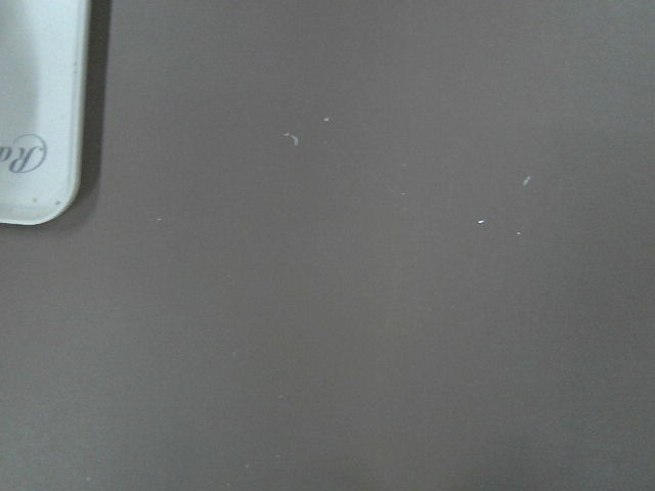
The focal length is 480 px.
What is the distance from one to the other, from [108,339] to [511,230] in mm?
301

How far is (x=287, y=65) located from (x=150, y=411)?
270 millimetres

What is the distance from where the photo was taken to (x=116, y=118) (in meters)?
0.334

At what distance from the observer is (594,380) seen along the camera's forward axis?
34.4cm

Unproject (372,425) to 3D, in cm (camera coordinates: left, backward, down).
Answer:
(-3.2, -35.2, 13.1)

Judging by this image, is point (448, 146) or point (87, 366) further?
point (87, 366)

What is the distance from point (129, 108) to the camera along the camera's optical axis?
0.333 m

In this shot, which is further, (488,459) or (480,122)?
(488,459)

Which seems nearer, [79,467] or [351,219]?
[351,219]

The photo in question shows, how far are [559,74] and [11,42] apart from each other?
14.76 inches

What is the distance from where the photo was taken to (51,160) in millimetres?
332

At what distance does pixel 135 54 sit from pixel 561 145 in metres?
0.301

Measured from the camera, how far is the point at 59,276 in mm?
346

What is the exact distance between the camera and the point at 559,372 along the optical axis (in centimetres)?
34.4

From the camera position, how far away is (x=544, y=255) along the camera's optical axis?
33.6cm

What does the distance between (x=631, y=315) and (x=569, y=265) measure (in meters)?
0.059

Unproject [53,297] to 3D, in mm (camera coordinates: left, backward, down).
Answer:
(201, -348, 36)

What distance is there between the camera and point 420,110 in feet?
1.077

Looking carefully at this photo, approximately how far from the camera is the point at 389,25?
0.324 m

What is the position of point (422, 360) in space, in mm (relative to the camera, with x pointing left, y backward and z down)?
(-68, -346, 82)

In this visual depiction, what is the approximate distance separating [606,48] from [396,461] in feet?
1.074
